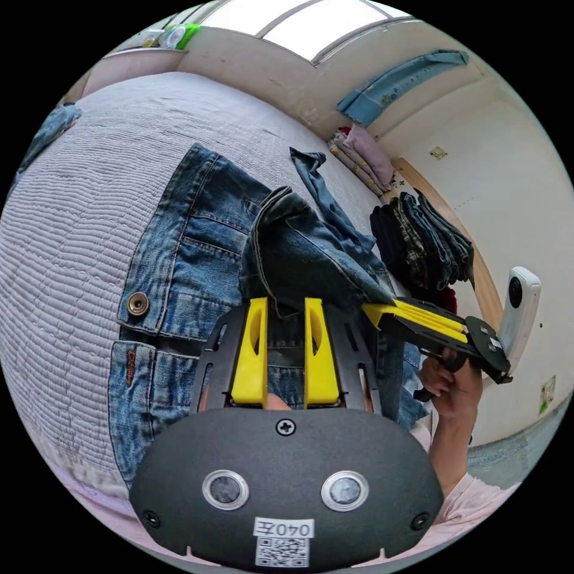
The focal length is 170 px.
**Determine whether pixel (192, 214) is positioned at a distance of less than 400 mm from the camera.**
Yes

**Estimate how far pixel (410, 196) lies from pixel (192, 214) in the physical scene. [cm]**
About 94.0 cm

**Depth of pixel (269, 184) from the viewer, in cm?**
About 38.0 cm

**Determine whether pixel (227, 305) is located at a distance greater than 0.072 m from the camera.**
Yes

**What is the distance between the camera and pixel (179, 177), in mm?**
About 175 mm

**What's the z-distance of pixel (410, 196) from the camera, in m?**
About 0.650 m

